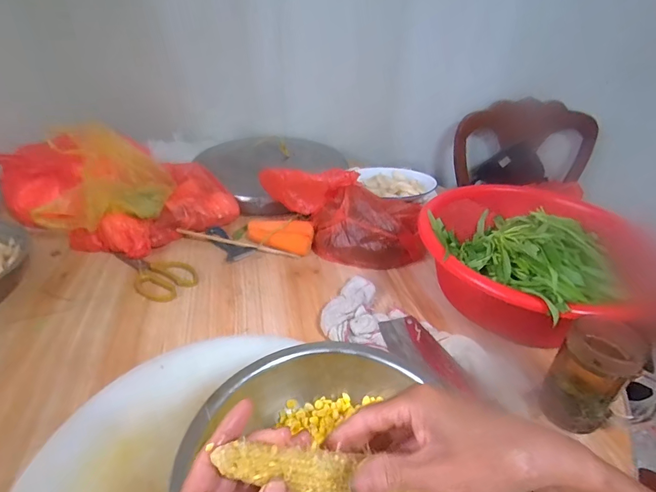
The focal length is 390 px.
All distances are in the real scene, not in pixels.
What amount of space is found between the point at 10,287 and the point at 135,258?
0.684 ft

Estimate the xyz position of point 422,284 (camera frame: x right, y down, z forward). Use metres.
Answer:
(0.178, 0.072, 0.741)

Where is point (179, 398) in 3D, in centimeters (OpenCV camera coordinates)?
(-18.7, 19.2, 49.5)

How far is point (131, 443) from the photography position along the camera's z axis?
0.443m

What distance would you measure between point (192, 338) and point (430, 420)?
0.454 meters

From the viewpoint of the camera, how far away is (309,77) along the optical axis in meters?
1.186

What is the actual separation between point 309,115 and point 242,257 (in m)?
0.623

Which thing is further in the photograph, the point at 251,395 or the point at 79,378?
the point at 79,378

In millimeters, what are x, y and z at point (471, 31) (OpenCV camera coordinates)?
(406, -605, 1109)

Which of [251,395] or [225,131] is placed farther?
[225,131]

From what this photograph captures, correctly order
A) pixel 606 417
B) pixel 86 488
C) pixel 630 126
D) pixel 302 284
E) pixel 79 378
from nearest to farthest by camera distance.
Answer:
pixel 86 488
pixel 606 417
pixel 79 378
pixel 302 284
pixel 630 126

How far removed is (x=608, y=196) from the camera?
1234mm

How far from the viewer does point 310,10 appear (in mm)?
1101

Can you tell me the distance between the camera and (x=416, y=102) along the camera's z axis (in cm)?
120.7

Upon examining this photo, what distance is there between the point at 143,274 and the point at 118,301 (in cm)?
7.6

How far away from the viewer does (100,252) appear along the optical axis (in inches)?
31.62

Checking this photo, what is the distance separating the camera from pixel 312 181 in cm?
76.9

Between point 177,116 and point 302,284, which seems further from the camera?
point 177,116

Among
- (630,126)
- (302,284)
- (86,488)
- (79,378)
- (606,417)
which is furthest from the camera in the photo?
(630,126)

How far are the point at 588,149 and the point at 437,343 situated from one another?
921 millimetres

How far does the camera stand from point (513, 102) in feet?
3.754

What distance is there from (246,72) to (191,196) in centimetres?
51.8

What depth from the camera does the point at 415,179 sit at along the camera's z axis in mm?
966
